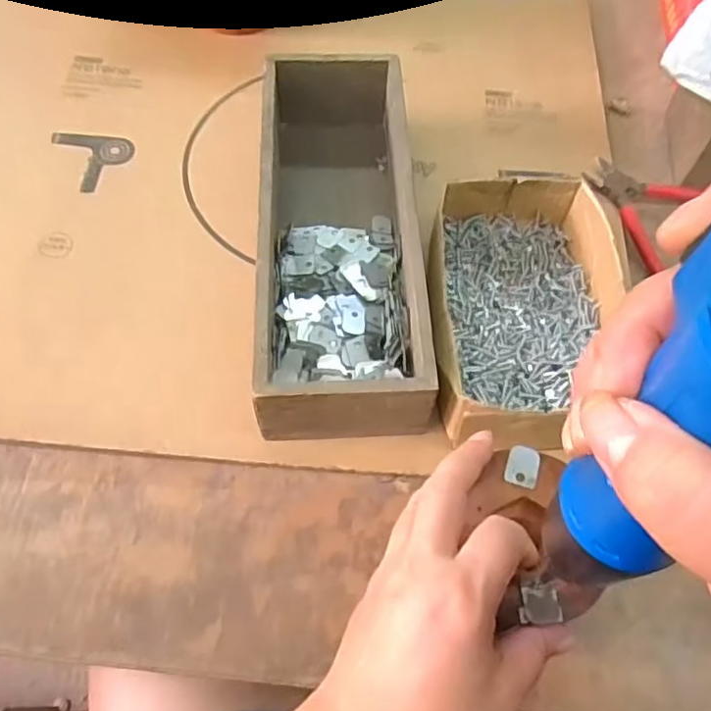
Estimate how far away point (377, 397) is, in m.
0.393
